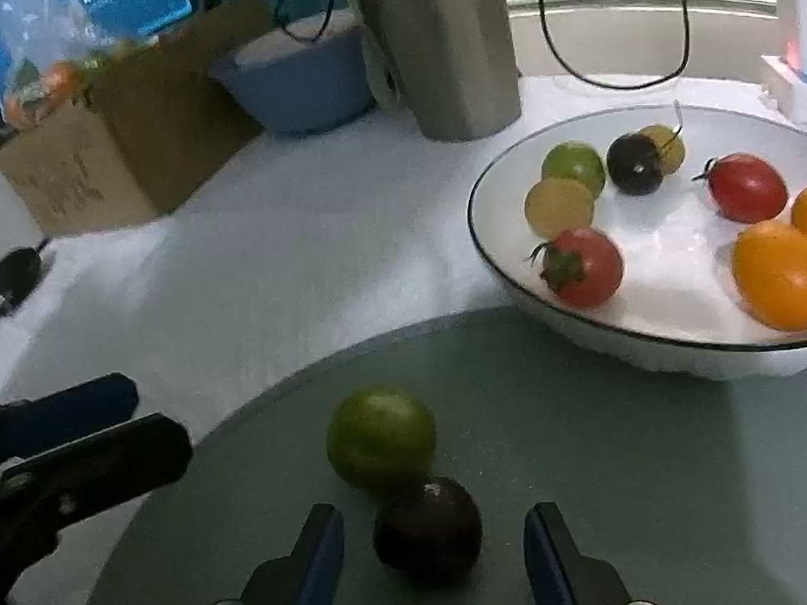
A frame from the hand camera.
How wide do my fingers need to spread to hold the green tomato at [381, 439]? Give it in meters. I'd estimate 0.031 m.
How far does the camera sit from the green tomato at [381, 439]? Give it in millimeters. 138 mm, roughly.
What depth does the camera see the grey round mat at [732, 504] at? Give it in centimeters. Somewhere near 11.9 cm.
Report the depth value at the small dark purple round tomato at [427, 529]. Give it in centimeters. Around 11.9 cm.
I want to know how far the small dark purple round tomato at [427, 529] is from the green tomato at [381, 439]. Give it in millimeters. Around 30 mm.
